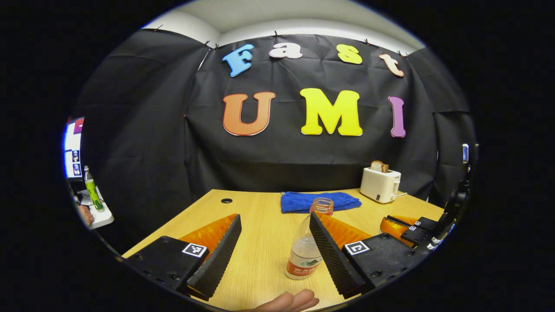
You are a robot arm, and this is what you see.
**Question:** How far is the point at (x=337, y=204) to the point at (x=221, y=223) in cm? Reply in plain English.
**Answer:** A straight line from the point at (x=337, y=204) to the point at (x=221, y=223) would be 44.5 cm long.

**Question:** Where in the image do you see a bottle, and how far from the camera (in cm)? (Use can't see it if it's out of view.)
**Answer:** (x=303, y=255), 13.6 cm

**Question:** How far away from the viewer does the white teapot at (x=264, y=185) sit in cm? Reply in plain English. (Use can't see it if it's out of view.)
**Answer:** can't see it

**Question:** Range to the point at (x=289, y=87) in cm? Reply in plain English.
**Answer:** The point at (x=289, y=87) is at a depth of 57.7 cm.

